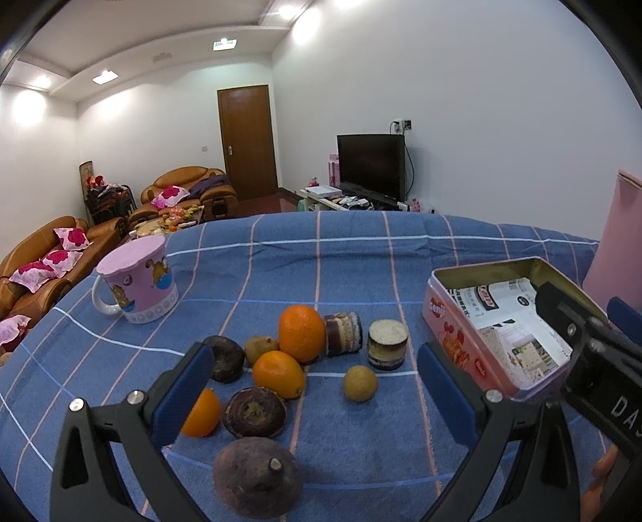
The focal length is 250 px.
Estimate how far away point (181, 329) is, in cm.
23.5
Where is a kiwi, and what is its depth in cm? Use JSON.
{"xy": [261, 348], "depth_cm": 18.6}
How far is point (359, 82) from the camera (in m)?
1.586
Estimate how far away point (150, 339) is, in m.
0.219
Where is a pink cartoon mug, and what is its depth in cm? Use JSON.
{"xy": [139, 279], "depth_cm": 22.4}
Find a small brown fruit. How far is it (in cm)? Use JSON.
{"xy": [360, 382], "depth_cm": 15.4}
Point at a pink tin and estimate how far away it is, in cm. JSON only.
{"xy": [458, 345], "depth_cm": 16.8}
